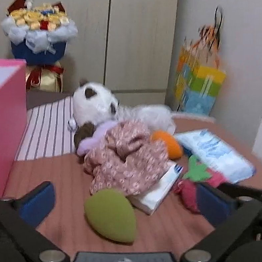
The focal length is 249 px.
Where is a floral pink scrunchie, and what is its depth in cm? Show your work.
Pixel: (127, 155)
Edge pixels: (90, 192), (153, 140)
Size in the image = √((153 - 90)² + (192 - 140)²) = 82 px
Real size ≈ 9.0 cm
Depth = focal length · real size / size in the image = 249 · 9.0 / 82 = 27.3 cm
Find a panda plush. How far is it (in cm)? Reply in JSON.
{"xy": [95, 106], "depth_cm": 37.4}
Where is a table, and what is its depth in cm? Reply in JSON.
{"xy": [61, 174], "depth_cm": 29.2}
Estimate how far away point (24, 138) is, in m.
0.365
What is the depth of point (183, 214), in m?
0.248
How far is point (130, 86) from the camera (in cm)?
121.5
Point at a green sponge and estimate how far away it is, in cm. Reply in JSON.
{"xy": [111, 216], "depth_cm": 20.2}
